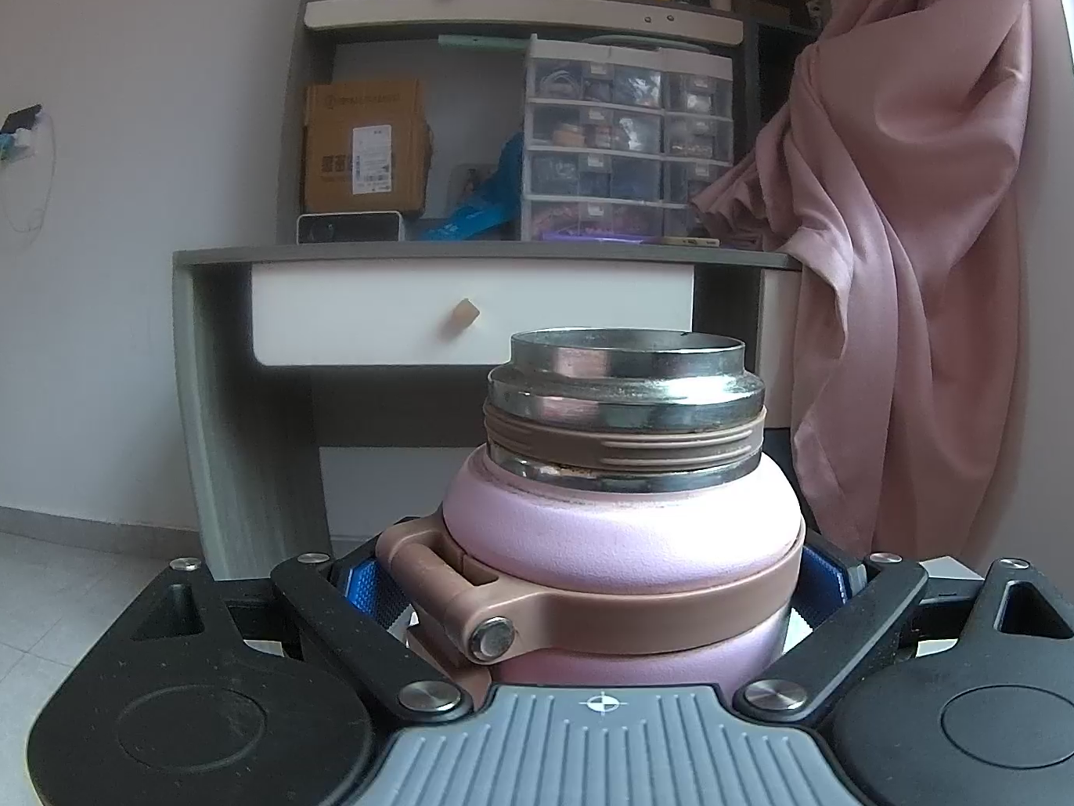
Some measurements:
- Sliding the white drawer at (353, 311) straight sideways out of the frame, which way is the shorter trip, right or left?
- left
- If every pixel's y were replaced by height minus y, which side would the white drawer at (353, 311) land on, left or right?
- left
